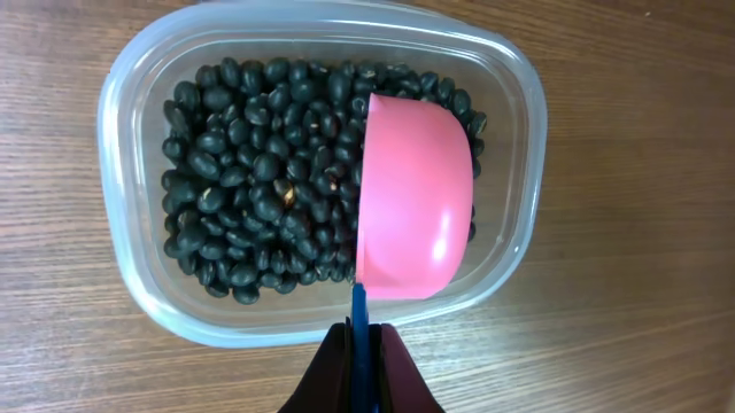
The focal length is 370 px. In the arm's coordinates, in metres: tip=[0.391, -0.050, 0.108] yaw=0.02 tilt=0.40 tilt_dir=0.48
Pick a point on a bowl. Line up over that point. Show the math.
Bowl: pixel (327, 30)
Spot straight below the gripper: (312, 259)
Offset right in the picture ~ 0.006 m
Offset up in the picture ~ 0.082 m
Picture right, in the arm's axes = (cos(yaw), sin(yaw)) = (cos(0.02), sin(0.02)) = (1.000, 0.020)
Picture up, in the arm's axes = (-sin(yaw), cos(yaw)) = (-0.020, 1.000)
Move = offset right * picture right + offset up * picture up = 0.006 * (1.000, 0.020) + 0.082 * (-0.020, 1.000) = (0.004, 0.082) m
Target = tip + move = (0.391, -0.050) + (0.004, 0.082) = (0.395, 0.032) m
Distance to move = sqrt(0.004**2 + 0.082**2) = 0.082 m
Lined up before the move (within 0.02 m)? 0.082 >= 0.02, so no
